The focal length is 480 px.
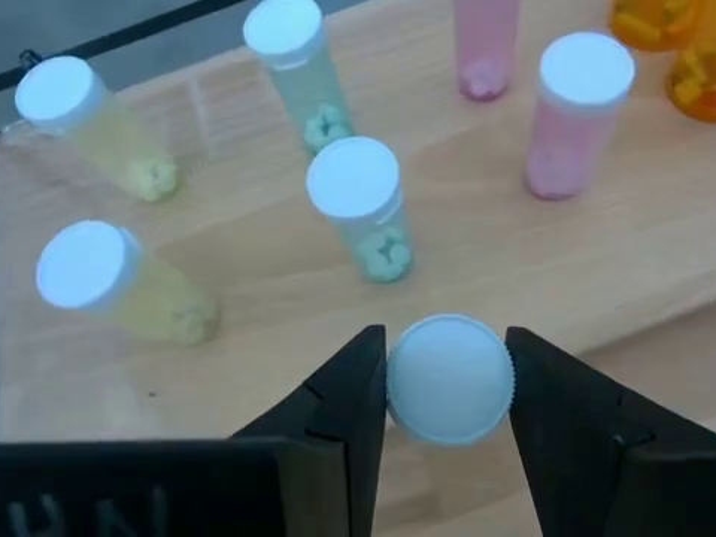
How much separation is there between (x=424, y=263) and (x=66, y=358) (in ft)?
0.487

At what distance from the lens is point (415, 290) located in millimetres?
186

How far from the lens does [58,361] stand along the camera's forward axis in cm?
20.4

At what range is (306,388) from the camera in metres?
0.077

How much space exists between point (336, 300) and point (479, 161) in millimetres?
83

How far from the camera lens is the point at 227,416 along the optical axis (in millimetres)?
183

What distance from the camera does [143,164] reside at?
0.687 feet

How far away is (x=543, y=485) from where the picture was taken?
0.262 ft

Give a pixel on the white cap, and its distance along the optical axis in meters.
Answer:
(413, 379), 0.097 meters

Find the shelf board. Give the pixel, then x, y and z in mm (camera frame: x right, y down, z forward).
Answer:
(669, 254), at (118, -5, 172)

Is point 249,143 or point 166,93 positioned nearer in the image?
point 249,143

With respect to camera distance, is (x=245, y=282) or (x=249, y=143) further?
(x=249, y=143)

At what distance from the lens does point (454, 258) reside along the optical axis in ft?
0.616

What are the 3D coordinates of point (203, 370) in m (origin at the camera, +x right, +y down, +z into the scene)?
(-0.059, 0.039, 0.191)

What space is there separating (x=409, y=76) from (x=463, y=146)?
0.046 metres

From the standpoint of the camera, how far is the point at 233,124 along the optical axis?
0.232 meters

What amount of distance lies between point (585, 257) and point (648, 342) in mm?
61

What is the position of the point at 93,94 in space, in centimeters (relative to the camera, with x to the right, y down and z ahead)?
(-8.9, -5.9, 17.1)
